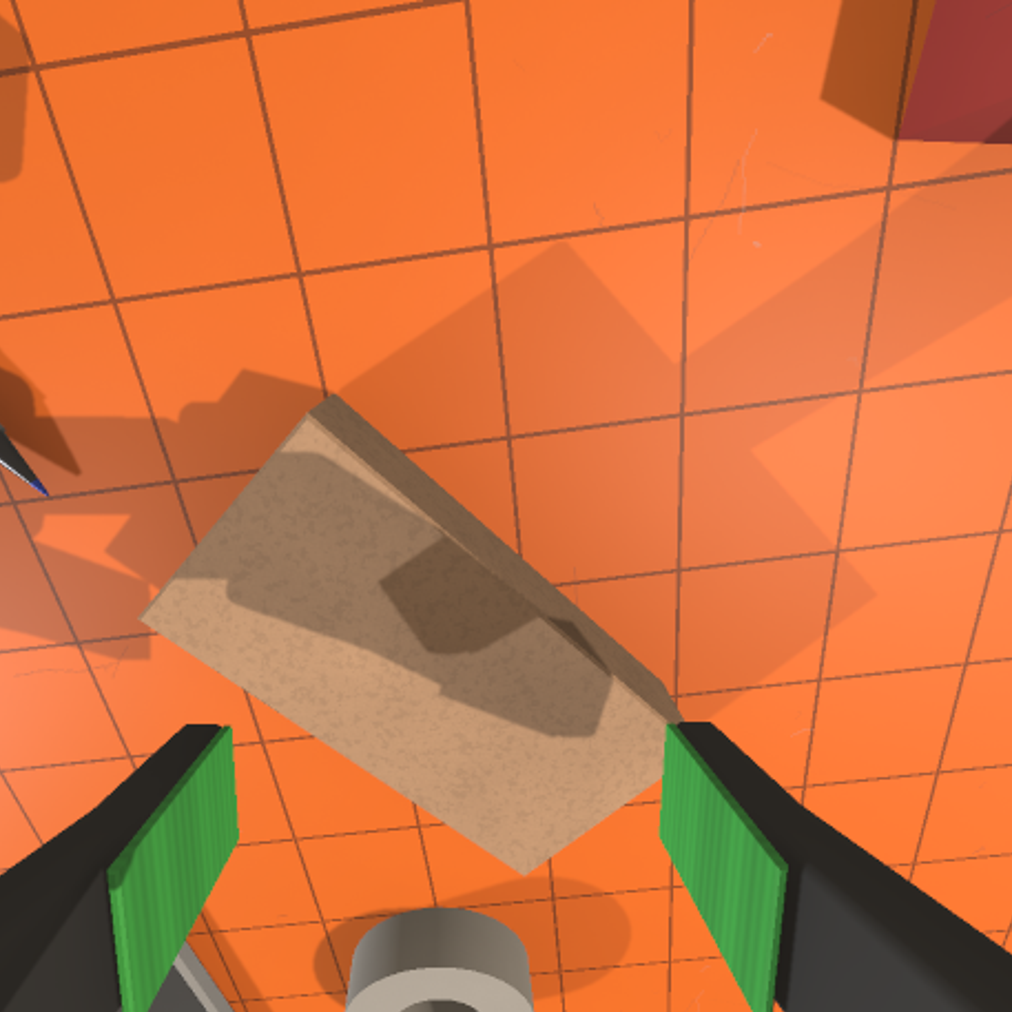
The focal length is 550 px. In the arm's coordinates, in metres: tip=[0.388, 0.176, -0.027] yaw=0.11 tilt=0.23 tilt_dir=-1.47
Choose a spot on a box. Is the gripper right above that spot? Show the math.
Box: pixel (417, 643)
Spot straight below the gripper: (450, 706)
Offset right in the picture ≈ -0.007 m
Offset up in the picture ≈ 0.017 m
Picture right, in the arm's axes = (cos(yaw), sin(yaw)) = (cos(0.11), sin(0.11)) = (0.994, 0.110)
Picture up, in the arm's axes = (-sin(yaw), cos(yaw)) = (-0.110, 0.994)
Move = offset right * picture right + offset up * picture up = -0.007 * (0.994, 0.110) + 0.017 * (-0.110, 0.994) = (-0.009, 0.016) m
Target = tip + move = (0.388, 0.176) + (-0.009, 0.016) = (0.379, 0.192) m
Length of the move = sqrt((-0.009)^2 + 0.016^2) = 0.018 m
Lined up (within 0.02 m)? 0.018 < 0.02, so yes
